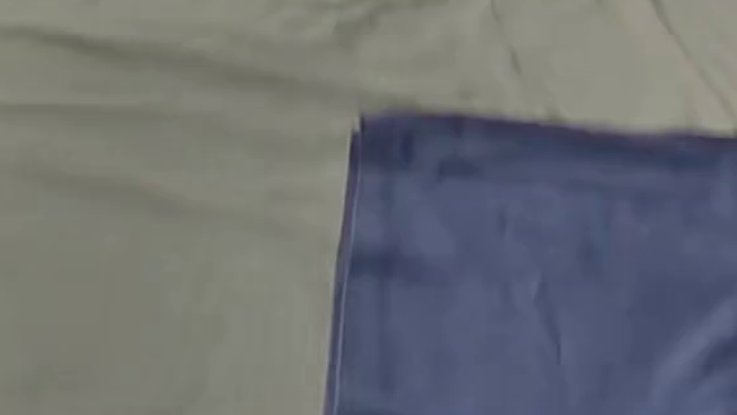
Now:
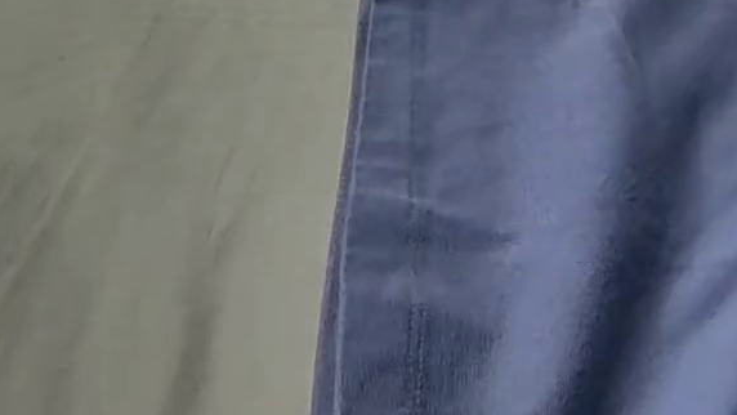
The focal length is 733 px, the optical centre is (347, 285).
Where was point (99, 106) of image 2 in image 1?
[131, 403]
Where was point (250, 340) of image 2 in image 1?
out of view
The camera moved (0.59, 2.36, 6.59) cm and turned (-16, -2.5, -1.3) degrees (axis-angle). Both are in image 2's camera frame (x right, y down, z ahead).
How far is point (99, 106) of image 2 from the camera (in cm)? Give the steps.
In image 1: (131, 403)
Lens distortion: too large to triangulate
Depth ~ 22.8 cm
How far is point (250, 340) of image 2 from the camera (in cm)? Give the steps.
In image 1: out of view, so can't triangulate
Depth ~ 18.1 cm
